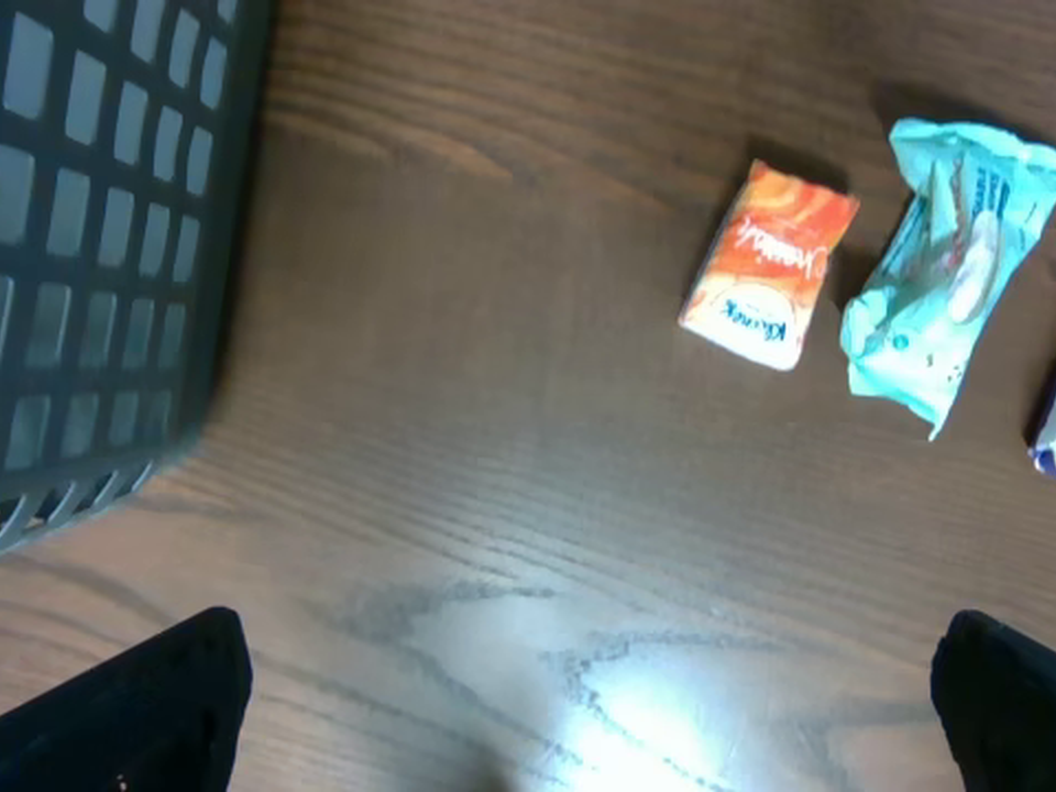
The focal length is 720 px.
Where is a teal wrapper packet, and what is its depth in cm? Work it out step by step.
Position in the image: (986, 179)
Edge pixels: (854, 391), (998, 131)
Apparent size = sqrt((998 - 854)**2 + (391 - 131)**2) = 297 px
True size ~ 11.7 cm
Depth = focal length * true size / apparent size = 720 * 11.7 / 297 = 28.4 cm
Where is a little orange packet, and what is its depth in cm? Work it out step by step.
Position in the image: (751, 304)
Edge pixels: (734, 351), (801, 181)
Apparent size = sqrt((801 - 734)**2 + (351 - 181)**2) = 183 px
True size ~ 7.3 cm
Depth = focal length * true size / apparent size = 720 * 7.3 / 183 = 28.7 cm
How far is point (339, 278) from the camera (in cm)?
33.8
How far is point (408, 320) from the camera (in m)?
0.335
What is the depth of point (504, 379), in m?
0.331
